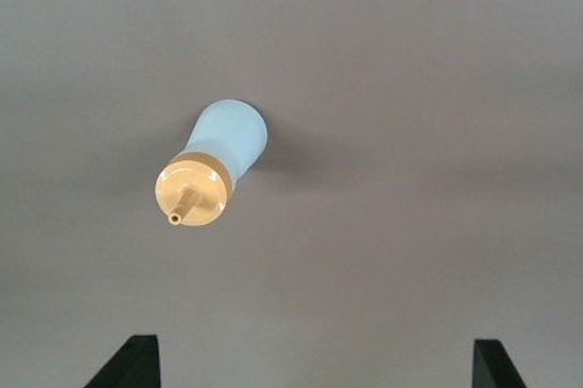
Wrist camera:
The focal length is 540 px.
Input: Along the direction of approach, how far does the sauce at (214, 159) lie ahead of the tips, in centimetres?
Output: 24.7 cm
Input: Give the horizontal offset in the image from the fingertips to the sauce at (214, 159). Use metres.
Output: 0.093 m to the left
